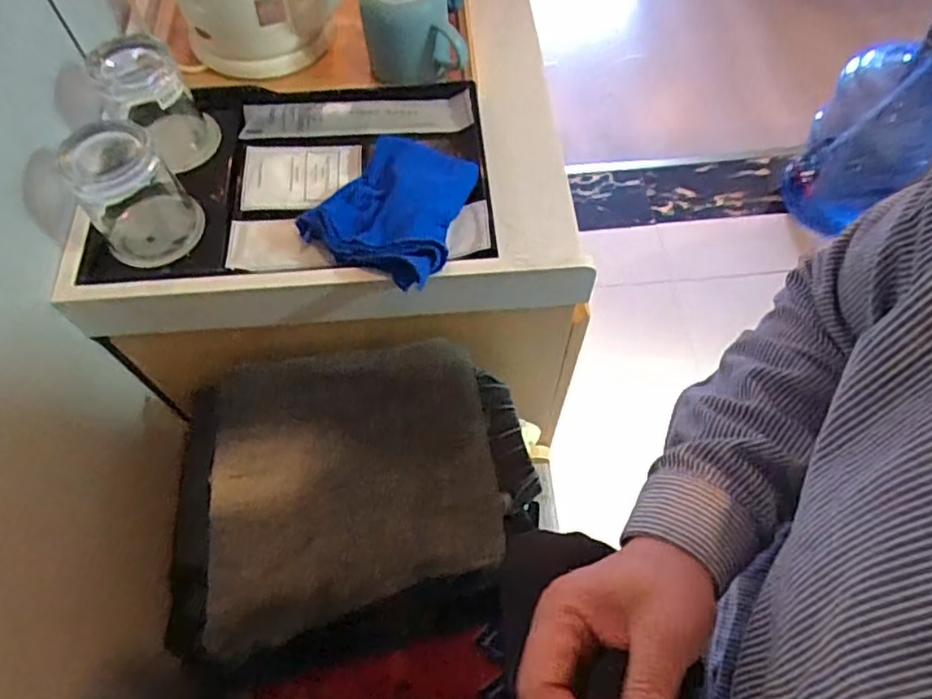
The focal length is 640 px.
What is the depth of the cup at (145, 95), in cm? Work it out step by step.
Edges: (110, 39), (195, 169)
True size: about 12.7 cm
Apparent size = sqrt((195 - 110)^2 + (169 - 39)^2) = 155 px
Distance from the camera = focal length * true size / apparent size = 640 * 12.7 / 155 = 52.4 cm
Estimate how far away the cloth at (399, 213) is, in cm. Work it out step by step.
Edges: (300, 215), (440, 271)
True size: about 12.0 cm
Apparent size = sqrt((440 - 300)^2 + (271 - 215)^2) = 151 px
Distance from the camera = focal length * true size / apparent size = 640 * 12.0 / 151 = 50.9 cm
